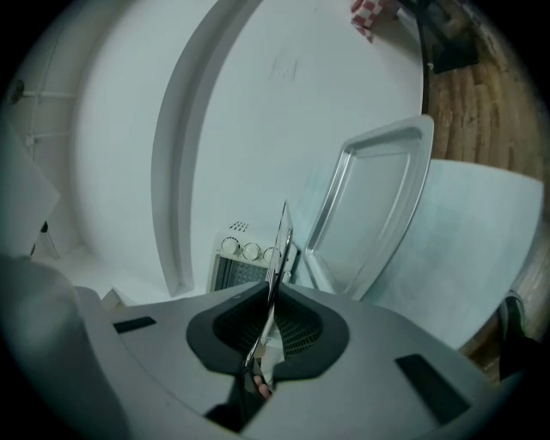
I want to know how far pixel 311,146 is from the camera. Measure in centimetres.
55.2 cm
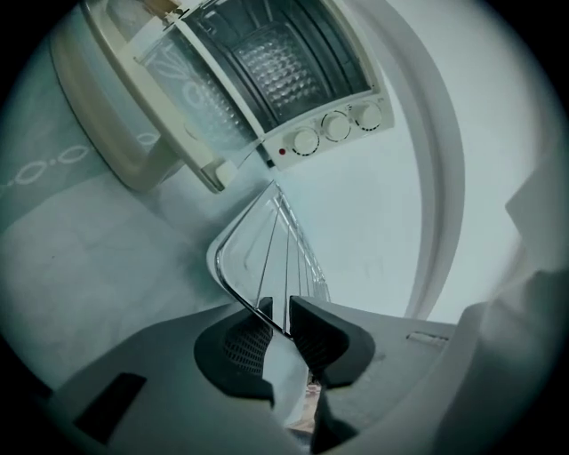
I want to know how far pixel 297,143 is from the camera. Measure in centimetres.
20.1 cm
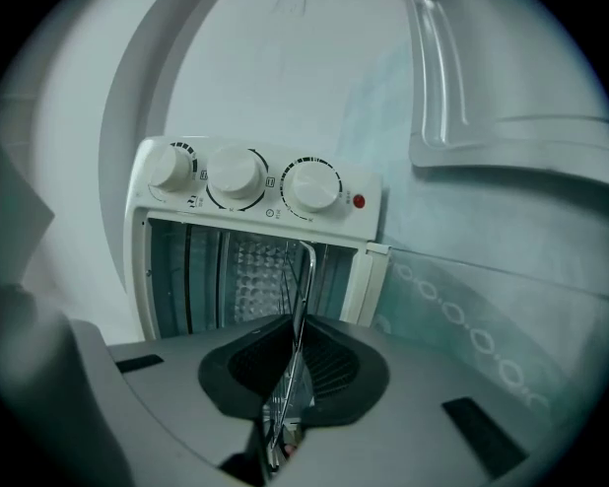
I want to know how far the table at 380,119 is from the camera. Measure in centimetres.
17.1 cm
